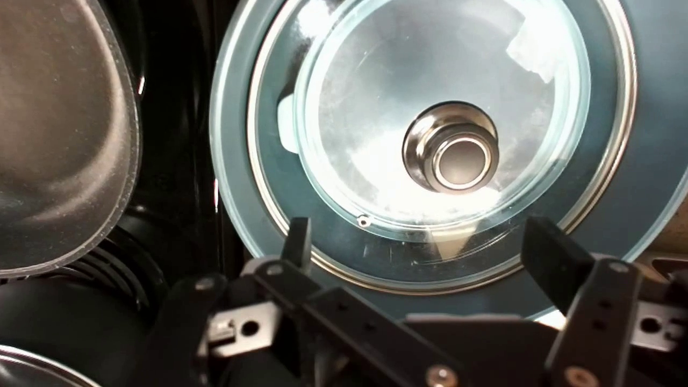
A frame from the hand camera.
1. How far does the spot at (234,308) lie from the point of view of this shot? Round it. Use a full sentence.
Along the camera's viewing axis, the spot at (234,308) is 11 cm out.
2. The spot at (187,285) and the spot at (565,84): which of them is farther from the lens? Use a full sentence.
When the spot at (187,285) and the spot at (565,84) are compared by camera distance, the farther is the spot at (565,84).
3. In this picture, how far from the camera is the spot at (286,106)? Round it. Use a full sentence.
The estimated depth of the spot at (286,106) from the camera is 29 cm.
